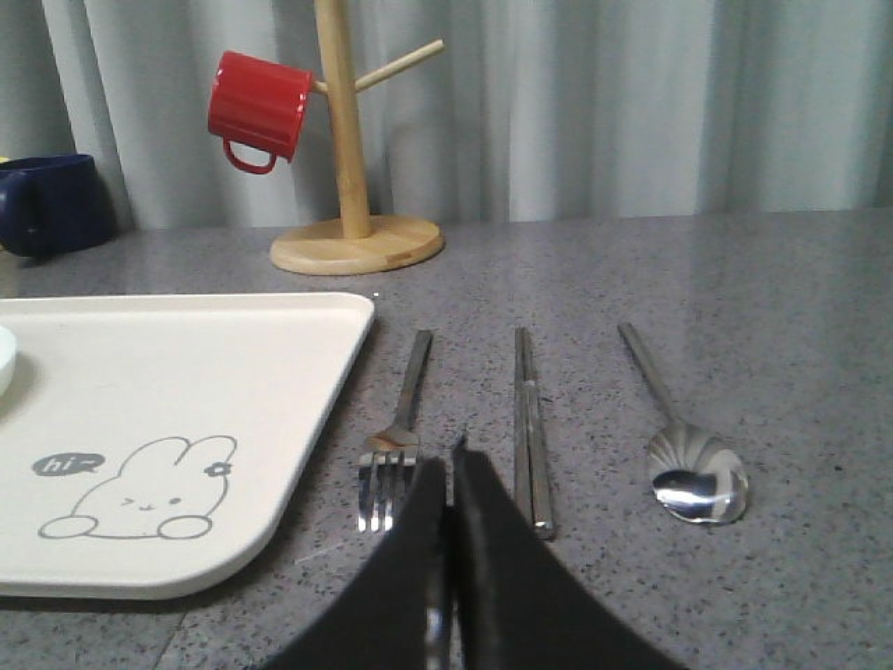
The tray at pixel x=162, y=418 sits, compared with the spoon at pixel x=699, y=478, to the left in the photo.
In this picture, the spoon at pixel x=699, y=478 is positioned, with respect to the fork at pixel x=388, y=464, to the right.
